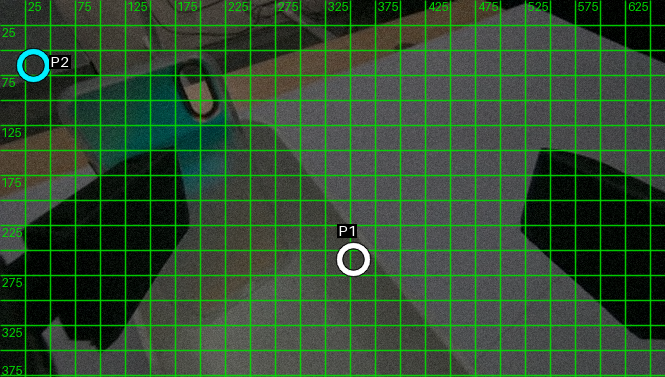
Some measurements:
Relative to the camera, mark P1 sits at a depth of 17.2 cm.
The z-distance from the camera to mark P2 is 127.2 cm.
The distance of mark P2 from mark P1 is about 165.8 cm.
